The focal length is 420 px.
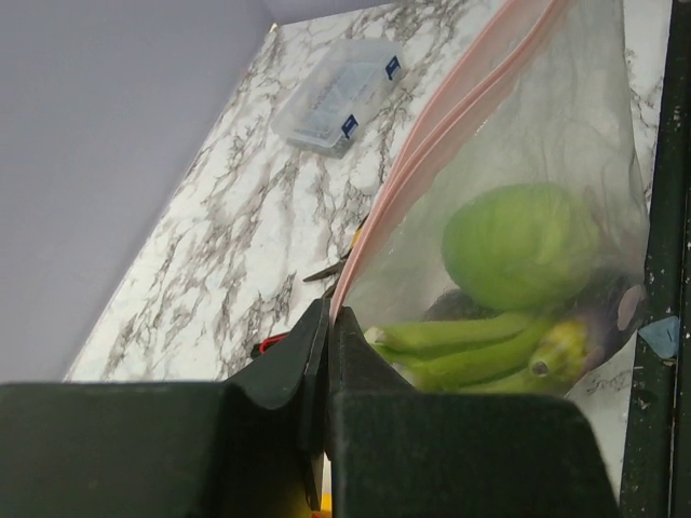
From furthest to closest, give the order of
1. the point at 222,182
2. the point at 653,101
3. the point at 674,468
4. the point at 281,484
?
the point at 222,182, the point at 653,101, the point at 674,468, the point at 281,484

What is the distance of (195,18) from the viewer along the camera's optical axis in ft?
2.507

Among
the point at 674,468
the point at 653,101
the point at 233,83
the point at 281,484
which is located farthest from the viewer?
the point at 233,83

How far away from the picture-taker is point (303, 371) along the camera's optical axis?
8.6 cm

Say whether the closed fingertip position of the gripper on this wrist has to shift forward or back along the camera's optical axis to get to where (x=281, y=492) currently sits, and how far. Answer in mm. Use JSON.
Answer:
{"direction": "back", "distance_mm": 88}

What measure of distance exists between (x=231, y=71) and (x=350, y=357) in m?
0.891

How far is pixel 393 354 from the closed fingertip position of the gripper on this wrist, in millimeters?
29

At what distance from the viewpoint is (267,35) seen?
0.909m

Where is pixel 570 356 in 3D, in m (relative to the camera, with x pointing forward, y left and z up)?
(0.213, -0.113, -0.047)

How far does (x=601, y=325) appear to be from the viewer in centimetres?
22.8

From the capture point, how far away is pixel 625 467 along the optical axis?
326 millimetres

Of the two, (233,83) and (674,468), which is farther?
(233,83)

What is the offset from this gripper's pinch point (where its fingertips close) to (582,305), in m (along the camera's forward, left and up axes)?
(0.076, -0.132, -0.004)

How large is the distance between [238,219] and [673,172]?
0.548 metres

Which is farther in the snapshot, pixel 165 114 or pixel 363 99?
pixel 165 114

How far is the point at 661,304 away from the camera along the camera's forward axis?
370 mm

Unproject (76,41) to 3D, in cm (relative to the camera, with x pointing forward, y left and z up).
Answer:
(60.2, 39.2, 32.1)

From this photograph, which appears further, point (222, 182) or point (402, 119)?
point (222, 182)

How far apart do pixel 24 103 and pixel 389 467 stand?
28.52 inches

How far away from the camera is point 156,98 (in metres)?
0.718

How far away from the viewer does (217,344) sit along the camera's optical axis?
0.548 metres

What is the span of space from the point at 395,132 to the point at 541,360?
0.463 m

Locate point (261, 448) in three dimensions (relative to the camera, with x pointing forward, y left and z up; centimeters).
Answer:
(4.9, 1.0, -2.1)

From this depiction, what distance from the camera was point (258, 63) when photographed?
2.826 ft

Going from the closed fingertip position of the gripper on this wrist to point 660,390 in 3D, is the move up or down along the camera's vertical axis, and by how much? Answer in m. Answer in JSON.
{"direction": "down", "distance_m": 0.084}

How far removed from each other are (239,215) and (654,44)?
58.6 centimetres

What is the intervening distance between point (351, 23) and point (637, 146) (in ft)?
1.855
